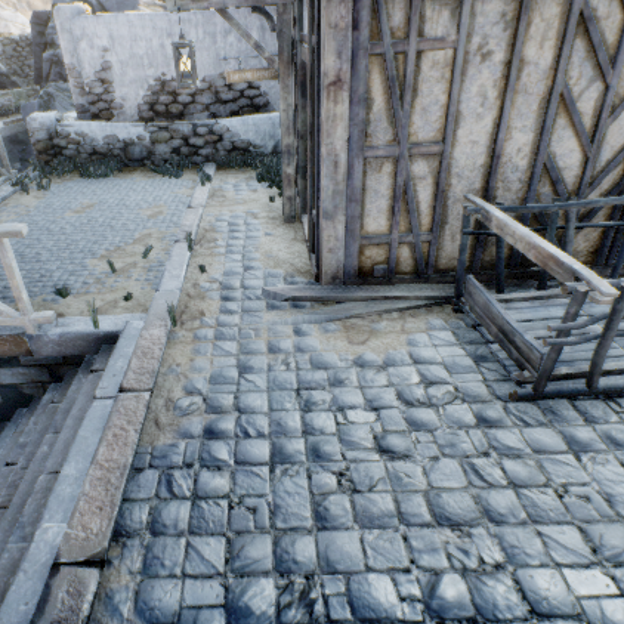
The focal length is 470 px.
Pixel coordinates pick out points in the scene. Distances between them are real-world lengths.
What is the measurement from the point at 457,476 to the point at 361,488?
63cm

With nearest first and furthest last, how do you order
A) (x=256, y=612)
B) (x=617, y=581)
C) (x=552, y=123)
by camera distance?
(x=256, y=612), (x=617, y=581), (x=552, y=123)

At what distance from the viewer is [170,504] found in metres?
2.94

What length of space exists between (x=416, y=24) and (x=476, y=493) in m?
3.62

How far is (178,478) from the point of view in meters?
3.11

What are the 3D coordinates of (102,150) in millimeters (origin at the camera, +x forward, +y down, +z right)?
(10042, -3658, -4744)

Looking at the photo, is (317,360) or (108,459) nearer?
(108,459)

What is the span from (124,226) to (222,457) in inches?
198

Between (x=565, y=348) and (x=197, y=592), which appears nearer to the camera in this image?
(x=197, y=592)

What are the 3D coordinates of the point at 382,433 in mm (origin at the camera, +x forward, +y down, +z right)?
(3515, 870, 476)

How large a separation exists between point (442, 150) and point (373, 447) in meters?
2.85

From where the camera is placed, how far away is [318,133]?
15.2 feet

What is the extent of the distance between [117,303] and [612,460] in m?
4.55

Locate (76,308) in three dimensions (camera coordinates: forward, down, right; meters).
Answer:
(4.97, -0.04, -2.64)

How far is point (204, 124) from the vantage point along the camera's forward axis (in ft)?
31.8

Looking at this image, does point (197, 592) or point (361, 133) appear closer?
point (197, 592)

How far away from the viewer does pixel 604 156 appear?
4.85 m

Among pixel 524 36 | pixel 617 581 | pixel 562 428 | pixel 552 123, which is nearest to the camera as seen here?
pixel 617 581

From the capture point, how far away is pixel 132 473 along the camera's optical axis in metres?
3.13

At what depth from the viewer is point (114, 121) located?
1018cm

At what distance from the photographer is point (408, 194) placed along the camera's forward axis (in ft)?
15.7

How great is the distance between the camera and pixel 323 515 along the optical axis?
9.62 ft

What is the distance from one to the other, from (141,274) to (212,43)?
244 inches
